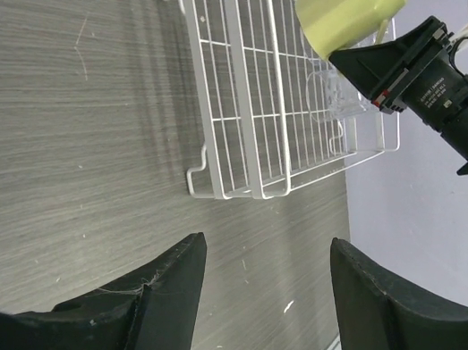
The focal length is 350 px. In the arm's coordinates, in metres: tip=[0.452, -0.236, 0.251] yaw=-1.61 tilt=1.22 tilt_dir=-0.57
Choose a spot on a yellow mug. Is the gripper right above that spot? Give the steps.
Yellow mug: at (336, 16)
Where the gripper would land: (37, 231)
Gap right in the picture ≈ 0.220 m
Gap up in the picture ≈ 0.240 m
Picture right, in the arm's axes = (cos(yaw), sin(yaw)) = (cos(-1.61), sin(-1.61)) = (-0.039, -0.999)
Picture up, in the arm's axes = (-sin(yaw), cos(yaw)) = (0.999, -0.039)
Move = gap right × picture right + gap up × picture up = 0.220 × (-0.039, -0.999) + 0.240 × (0.999, -0.039) = (0.231, -0.229) m
Target = tip + move = (0.452, -0.236) + (0.231, -0.229) = (0.683, -0.465) m
Length of the move = √(0.231² + (-0.229)²) = 0.325 m
Lined up (within 0.02 m)? 0.325 ≥ 0.02, so no
